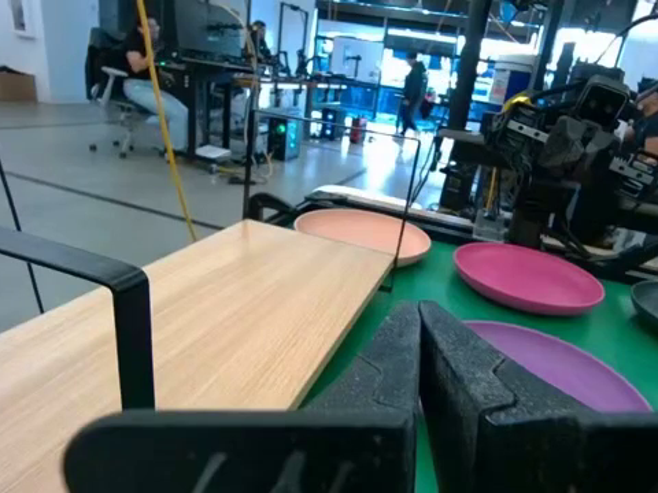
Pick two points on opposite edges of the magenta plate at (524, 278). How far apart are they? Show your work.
Real span ≈ 18.5 cm
Edges: (454, 258), (600, 300)
Apparent span = √((600 - 454)² + (300 - 258)²) = 152 px
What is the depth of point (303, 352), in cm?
31.3
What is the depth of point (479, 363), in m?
0.072
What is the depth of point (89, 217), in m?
2.595
